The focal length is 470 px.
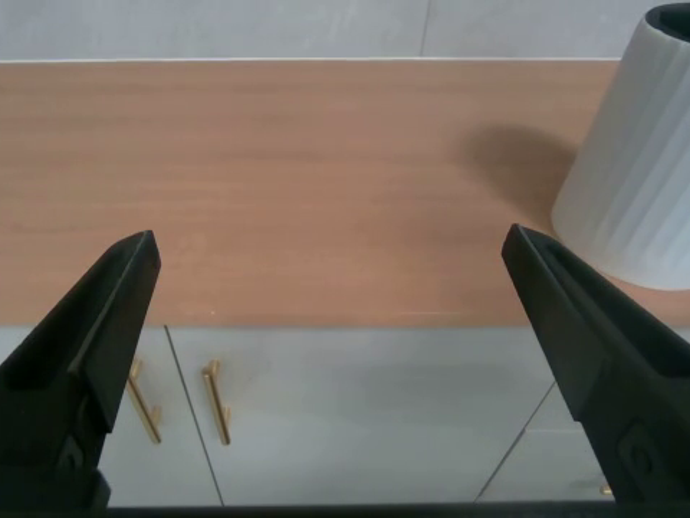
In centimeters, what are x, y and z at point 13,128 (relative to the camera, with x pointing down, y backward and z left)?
(-17.4, -57.4, 44.0)

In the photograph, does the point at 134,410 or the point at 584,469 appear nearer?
the point at 134,410

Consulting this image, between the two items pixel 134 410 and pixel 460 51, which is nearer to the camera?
pixel 134 410

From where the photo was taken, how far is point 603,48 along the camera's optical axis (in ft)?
2.742

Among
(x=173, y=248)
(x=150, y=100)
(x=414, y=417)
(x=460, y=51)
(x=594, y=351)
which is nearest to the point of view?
(x=594, y=351)

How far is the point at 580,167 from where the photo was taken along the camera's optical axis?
433mm

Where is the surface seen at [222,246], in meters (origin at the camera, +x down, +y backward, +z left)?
(-0.012, -0.428, 0.116)

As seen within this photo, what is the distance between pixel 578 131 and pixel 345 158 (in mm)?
317

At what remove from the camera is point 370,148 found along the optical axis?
22.68 inches

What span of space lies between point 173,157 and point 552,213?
422mm

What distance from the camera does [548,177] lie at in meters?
0.549

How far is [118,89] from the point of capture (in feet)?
2.215

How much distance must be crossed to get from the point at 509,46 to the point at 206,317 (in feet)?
2.366

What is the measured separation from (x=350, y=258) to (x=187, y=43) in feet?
1.826

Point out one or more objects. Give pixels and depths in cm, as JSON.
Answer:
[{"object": "holder", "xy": [667, 158], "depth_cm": 35.8}]

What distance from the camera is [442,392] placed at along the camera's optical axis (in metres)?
0.482

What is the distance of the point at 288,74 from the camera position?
740mm

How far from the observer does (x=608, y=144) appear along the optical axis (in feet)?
1.287
